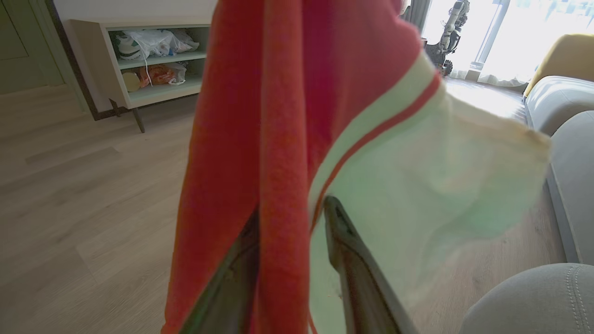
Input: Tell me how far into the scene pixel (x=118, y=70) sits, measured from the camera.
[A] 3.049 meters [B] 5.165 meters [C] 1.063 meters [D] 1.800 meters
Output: [C] 1.063 meters
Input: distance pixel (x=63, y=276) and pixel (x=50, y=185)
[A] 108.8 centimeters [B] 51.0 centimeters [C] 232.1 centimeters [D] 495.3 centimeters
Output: [B] 51.0 centimeters
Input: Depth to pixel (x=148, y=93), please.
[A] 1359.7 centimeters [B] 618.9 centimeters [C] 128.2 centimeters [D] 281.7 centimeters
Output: [C] 128.2 centimeters
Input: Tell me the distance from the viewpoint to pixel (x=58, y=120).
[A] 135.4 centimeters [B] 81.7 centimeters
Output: [A] 135.4 centimeters
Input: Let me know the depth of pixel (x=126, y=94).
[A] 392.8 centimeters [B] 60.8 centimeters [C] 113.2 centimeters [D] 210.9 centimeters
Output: [C] 113.2 centimeters
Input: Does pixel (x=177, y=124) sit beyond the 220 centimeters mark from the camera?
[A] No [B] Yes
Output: [A] No
